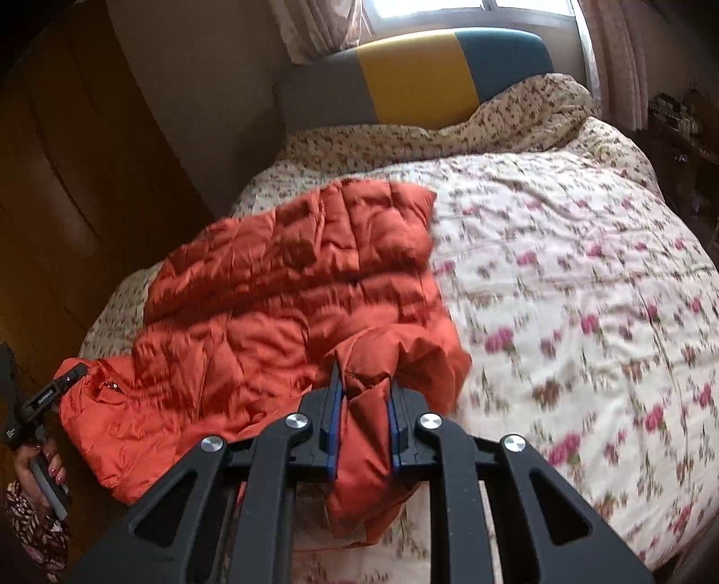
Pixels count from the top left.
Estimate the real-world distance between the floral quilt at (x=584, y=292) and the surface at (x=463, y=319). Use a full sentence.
A string stretched from the floral quilt at (x=584, y=292) to the surface at (x=463, y=319) would measure 5.9 inches.
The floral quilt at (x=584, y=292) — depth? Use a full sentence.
In this image, the depth of the floral quilt at (x=584, y=292) is roughly 8.9 inches.
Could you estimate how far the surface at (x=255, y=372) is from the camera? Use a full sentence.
The picture puts the surface at (x=255, y=372) at a depth of 10.3 inches.
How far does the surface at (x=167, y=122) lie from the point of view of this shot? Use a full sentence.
The range from the camera to the surface at (x=167, y=122) is 46.6 inches.
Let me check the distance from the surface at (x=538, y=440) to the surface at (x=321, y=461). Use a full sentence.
Measured in 3D, the distance from the surface at (x=538, y=440) to the surface at (x=321, y=461) is 7.4 inches.
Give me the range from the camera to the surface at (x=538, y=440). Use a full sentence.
From the viewpoint of this photo, the surface at (x=538, y=440) is 6.3 inches away.
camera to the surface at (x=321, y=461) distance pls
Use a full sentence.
The surface at (x=321, y=461) has a depth from the camera of 2.6 inches.
